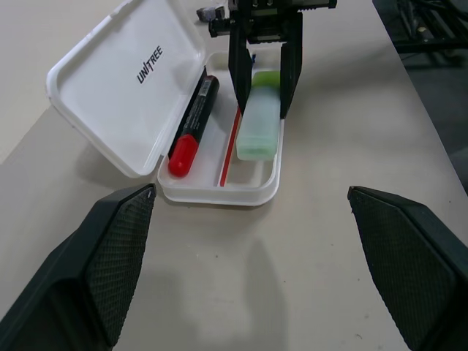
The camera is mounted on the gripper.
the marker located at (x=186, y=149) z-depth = 0.224 metres
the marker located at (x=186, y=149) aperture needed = 0.016 metres
